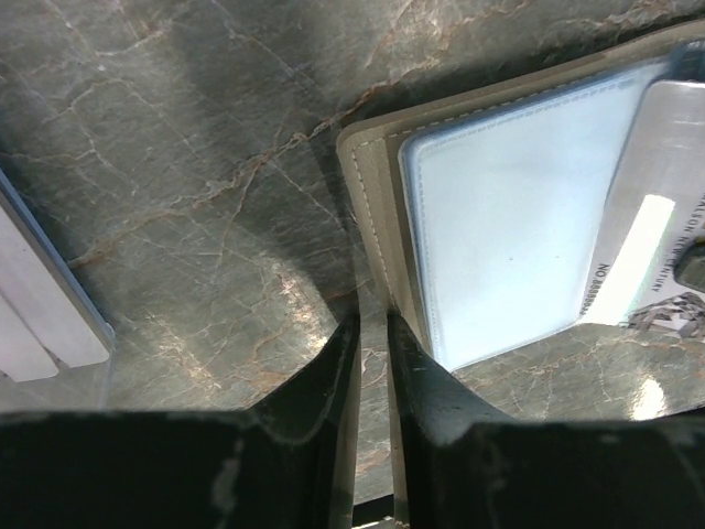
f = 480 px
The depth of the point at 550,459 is 0.030 m.
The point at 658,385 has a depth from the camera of 0.221 m.
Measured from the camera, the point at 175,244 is 0.118 m away.
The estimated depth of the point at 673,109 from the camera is 0.099 m.
